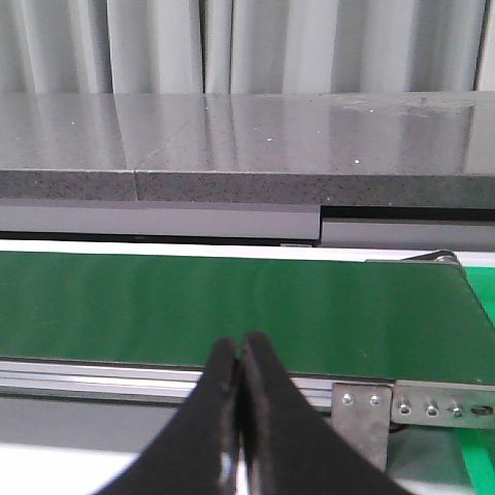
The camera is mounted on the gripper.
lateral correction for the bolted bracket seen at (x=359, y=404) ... Right
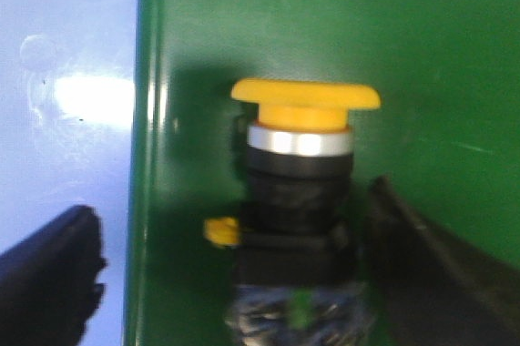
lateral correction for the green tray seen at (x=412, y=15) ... Right
